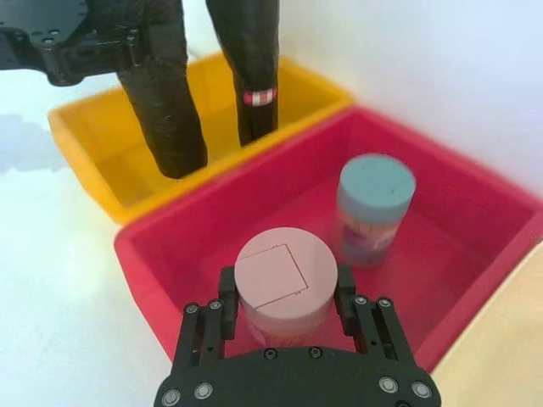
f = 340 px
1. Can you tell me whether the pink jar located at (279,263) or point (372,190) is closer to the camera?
pink jar located at (279,263)
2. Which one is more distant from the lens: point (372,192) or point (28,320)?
point (28,320)
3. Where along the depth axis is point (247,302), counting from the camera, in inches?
5.8
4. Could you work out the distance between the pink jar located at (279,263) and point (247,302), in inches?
0.9
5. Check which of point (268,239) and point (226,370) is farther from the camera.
point (268,239)
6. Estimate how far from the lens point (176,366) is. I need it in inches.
4.5
